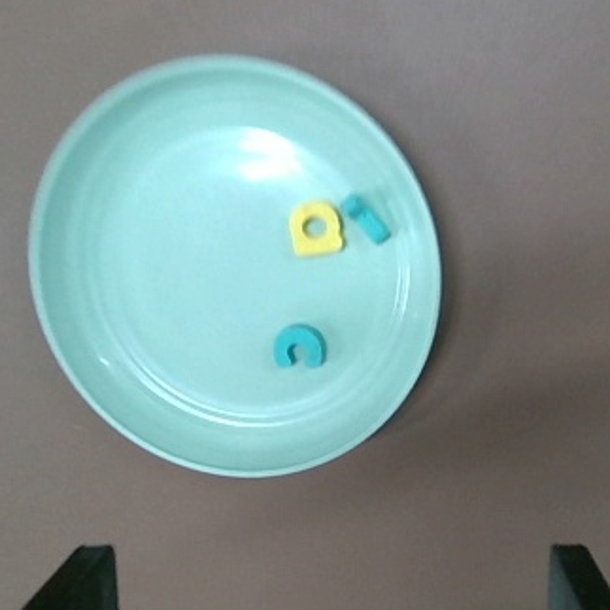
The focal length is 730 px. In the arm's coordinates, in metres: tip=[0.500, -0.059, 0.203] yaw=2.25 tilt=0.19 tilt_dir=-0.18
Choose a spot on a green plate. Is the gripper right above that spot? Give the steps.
Green plate: pixel (150, 295)
Going straight down, the gripper lands at: (417, 334)
Error right in the picture ≈ -0.135 m
Error up in the picture ≈ 0.014 m
Picture right, in the arm's axes = (cos(yaw), sin(yaw)) = (cos(2.25), sin(2.25)) = (-0.628, 0.778)
Picture up, in the arm's axes = (-sin(yaw), cos(yaw)) = (-0.778, -0.628)
Move = error right * picture right + error up * picture up = -0.135 * (-0.628, 0.778) + 0.014 * (-0.778, -0.628) = (0.074, -0.114) m
Target = tip + move = (0.500, -0.059) + (0.074, -0.114) = (0.574, -0.173) m
Length of the move = sqrt(0.074^2 + (-0.114)^2) = 0.136 m
Lined up (within 0.02 m)? 0.136 >= 0.02, so no
